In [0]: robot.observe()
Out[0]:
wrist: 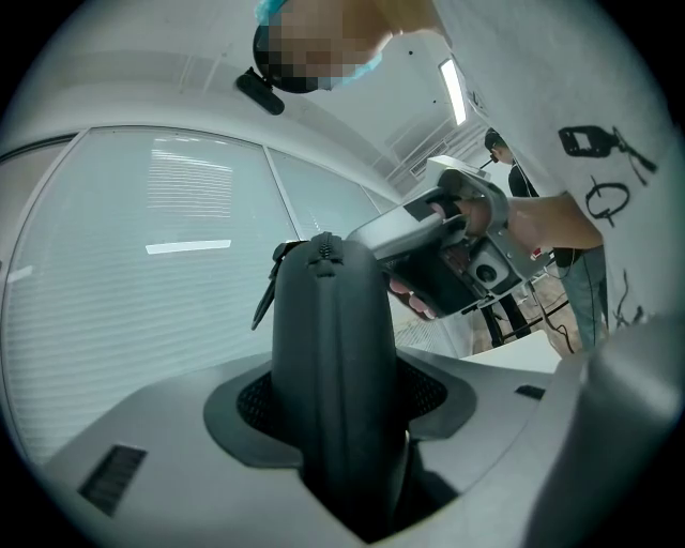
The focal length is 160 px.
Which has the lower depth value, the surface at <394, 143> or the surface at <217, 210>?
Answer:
The surface at <217, 210> is closer to the camera.
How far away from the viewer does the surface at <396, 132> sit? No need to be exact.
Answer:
That's 210 centimeters.
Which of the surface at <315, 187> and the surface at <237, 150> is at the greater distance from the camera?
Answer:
The farther one is the surface at <315, 187>.
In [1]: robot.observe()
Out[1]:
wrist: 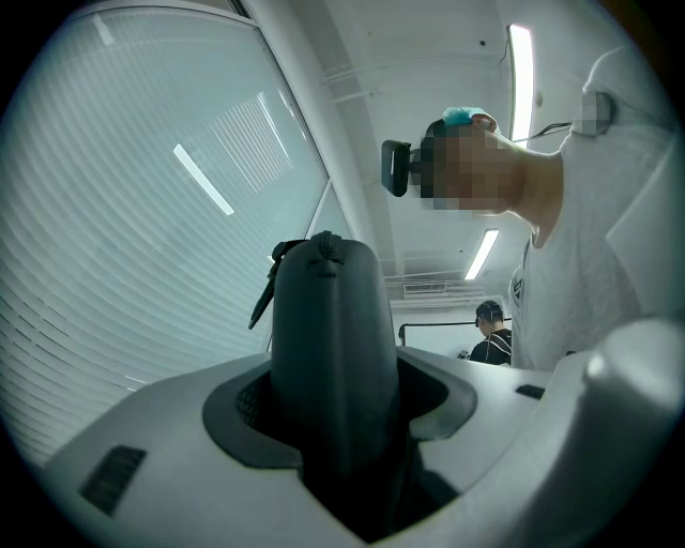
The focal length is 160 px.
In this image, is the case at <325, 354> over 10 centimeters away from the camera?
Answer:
No.
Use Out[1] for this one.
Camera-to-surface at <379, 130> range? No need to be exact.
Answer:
Around 136 centimeters.
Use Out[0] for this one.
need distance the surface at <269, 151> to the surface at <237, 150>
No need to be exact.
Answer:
I'd say 23 centimeters.
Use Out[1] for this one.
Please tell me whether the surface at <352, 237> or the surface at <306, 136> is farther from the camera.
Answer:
The surface at <352, 237> is further.
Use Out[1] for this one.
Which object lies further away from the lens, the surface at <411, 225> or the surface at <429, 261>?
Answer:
Looks like the surface at <429, 261>.
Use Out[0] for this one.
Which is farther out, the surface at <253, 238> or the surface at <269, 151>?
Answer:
It's the surface at <269, 151>.
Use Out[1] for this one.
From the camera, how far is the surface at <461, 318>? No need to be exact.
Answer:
Looks like 301 centimeters.
